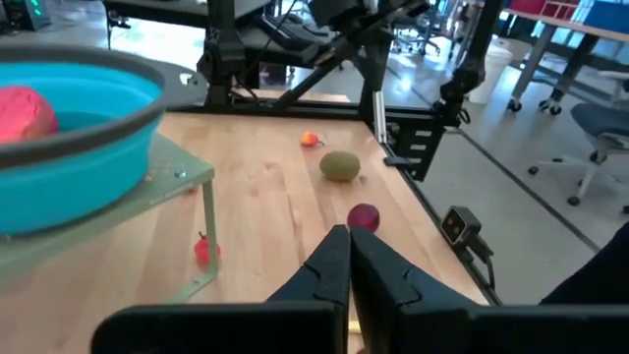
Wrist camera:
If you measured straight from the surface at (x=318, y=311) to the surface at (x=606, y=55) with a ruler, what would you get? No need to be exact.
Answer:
Around 4.7 meters
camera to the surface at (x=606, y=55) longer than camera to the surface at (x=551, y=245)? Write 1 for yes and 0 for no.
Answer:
1
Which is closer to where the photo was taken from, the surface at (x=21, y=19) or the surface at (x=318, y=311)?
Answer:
The surface at (x=318, y=311)
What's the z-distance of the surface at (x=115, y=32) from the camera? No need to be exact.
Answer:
Around 1.2 meters
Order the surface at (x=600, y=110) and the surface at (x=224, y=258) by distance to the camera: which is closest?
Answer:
The surface at (x=224, y=258)
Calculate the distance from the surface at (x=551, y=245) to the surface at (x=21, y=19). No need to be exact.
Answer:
Around 5.6 meters
